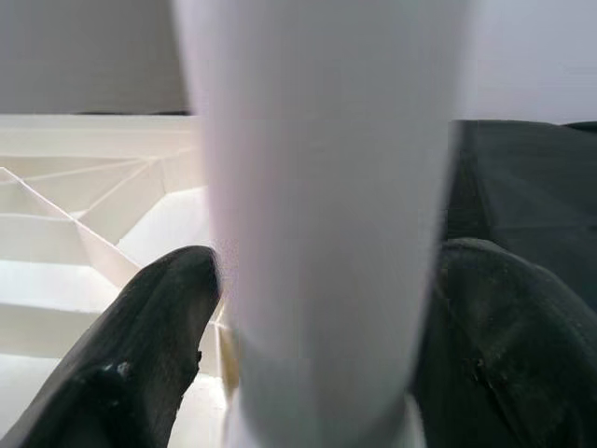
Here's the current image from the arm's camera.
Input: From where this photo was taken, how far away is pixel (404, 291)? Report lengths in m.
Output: 0.070
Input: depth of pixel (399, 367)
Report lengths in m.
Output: 0.072
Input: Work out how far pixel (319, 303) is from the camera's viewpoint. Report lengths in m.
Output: 0.063
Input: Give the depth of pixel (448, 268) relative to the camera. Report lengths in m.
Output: 0.073
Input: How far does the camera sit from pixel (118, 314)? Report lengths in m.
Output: 0.065
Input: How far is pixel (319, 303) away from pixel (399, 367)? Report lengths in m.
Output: 0.023
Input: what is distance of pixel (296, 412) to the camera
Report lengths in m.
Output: 0.071
